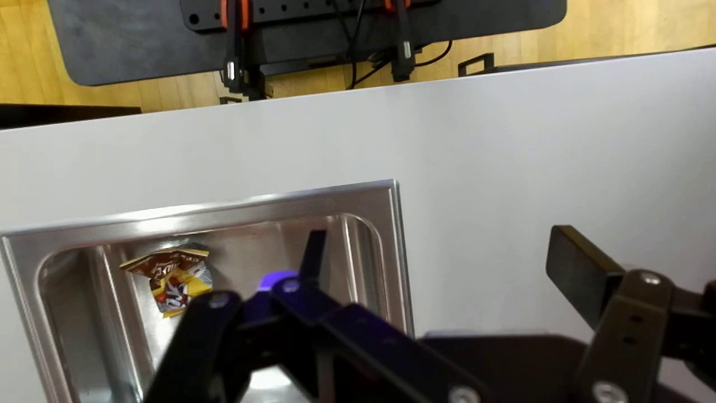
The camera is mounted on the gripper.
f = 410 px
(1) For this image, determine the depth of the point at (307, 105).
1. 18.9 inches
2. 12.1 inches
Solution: 1. 18.9 inches
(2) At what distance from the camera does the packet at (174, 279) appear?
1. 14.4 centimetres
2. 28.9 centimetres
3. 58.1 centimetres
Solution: 3. 58.1 centimetres
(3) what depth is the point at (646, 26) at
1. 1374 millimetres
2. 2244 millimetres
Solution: 1. 1374 millimetres
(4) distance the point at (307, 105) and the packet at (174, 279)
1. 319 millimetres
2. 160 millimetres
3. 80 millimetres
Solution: 1. 319 millimetres
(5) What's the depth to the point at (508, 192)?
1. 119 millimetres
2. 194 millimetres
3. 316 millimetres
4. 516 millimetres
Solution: 4. 516 millimetres
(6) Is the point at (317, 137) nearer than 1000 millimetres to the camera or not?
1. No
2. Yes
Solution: 2. Yes
